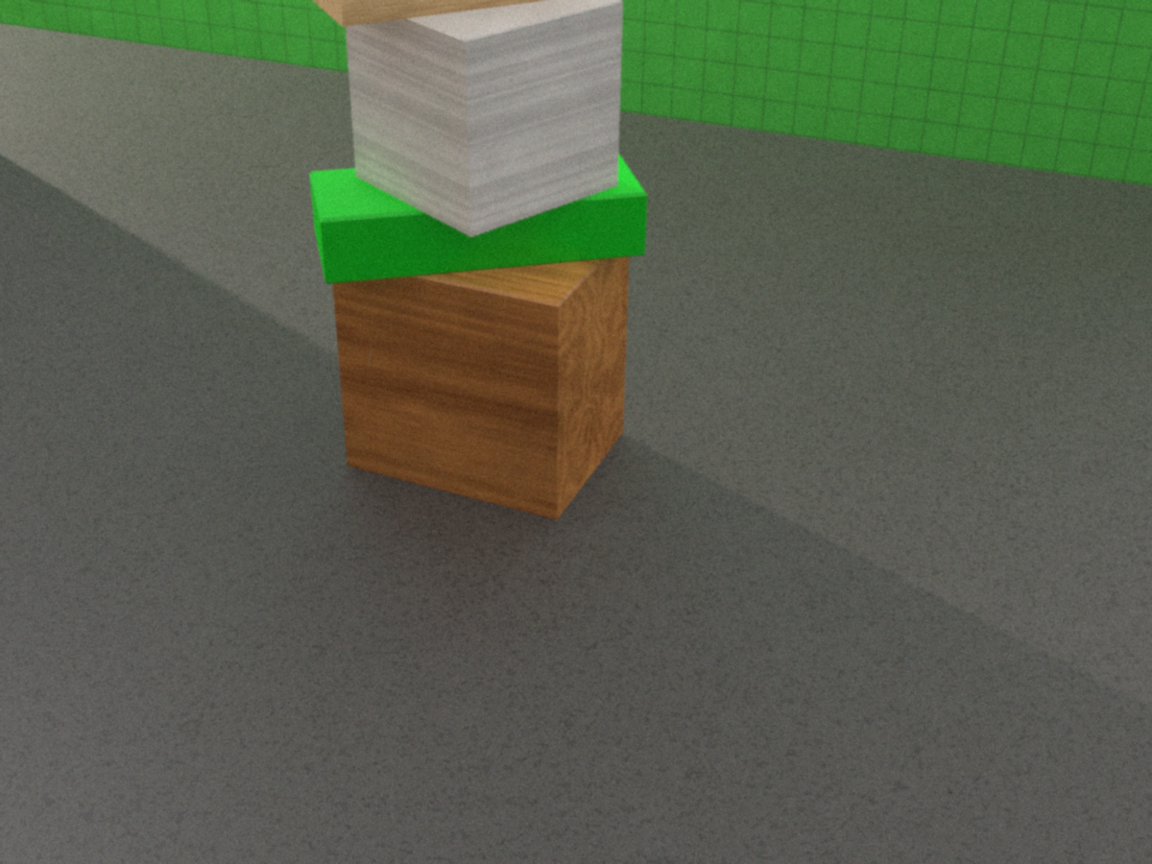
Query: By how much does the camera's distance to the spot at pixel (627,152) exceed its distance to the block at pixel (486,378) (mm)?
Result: 307mm
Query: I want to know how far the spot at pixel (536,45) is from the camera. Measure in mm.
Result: 449mm
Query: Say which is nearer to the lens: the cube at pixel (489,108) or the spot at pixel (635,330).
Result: the cube at pixel (489,108)
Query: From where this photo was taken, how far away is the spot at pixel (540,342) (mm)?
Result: 486mm
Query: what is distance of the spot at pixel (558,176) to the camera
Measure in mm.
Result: 477mm
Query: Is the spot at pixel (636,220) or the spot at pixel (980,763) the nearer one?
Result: the spot at pixel (980,763)
